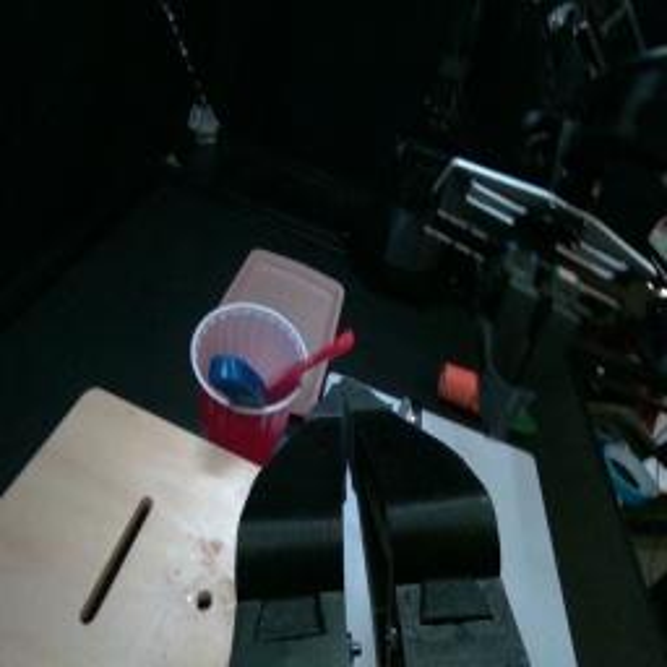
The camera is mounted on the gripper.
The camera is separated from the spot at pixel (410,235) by 62.6 cm.
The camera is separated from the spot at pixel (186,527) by 24.1 cm.
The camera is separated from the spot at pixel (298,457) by 9.3 cm.
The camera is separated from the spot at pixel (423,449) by 9.2 cm.
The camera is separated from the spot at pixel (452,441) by 49.1 cm.
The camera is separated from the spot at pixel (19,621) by 19.6 cm.
